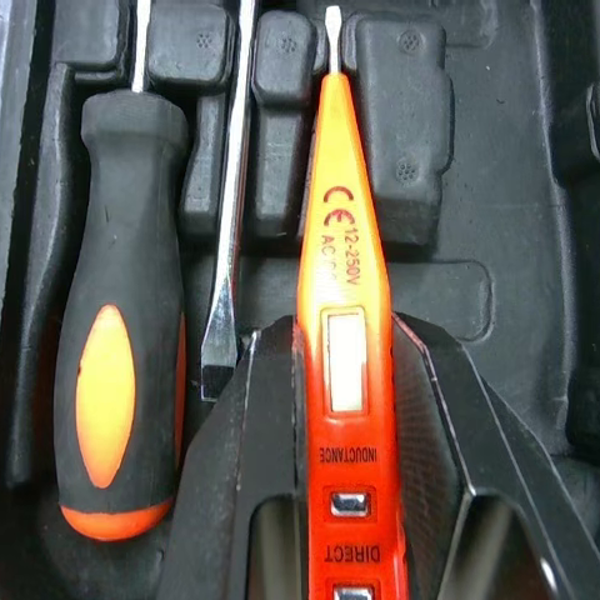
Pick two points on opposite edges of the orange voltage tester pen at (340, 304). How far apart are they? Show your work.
True size: about 1.7 cm
Edge pixels: (296, 306), (390, 302)
Size in the image = sqrt((390 - 296)^2 + (306 - 302)^2) = 94 px
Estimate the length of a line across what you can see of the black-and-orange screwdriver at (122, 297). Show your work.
True size: about 8.4 cm
Edge pixels: (114, 539), (129, 90)
Size in the image = sqrt((129 - 114)^2 + (539 - 90)^2) = 449 px
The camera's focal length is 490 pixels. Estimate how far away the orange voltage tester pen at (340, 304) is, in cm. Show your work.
Depth = focal length * true size / size in the image = 490 * 1.7 / 94 = 8.9 cm
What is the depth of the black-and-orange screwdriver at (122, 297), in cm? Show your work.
Depth = focal length * true size / size in the image = 490 * 8.4 / 449 = 9.2 cm
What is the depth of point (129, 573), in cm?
9.9
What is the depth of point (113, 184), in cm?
9.5
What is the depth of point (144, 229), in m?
0.094
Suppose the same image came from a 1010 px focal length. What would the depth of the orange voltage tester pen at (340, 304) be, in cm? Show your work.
Depth = focal length * true size / size in the image = 1010 * 1.7 / 94 = 18.3 cm
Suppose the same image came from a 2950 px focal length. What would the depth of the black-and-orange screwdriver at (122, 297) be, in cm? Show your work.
Depth = focal length * true size / size in the image = 2950 * 8.4 / 449 = 55.2 cm
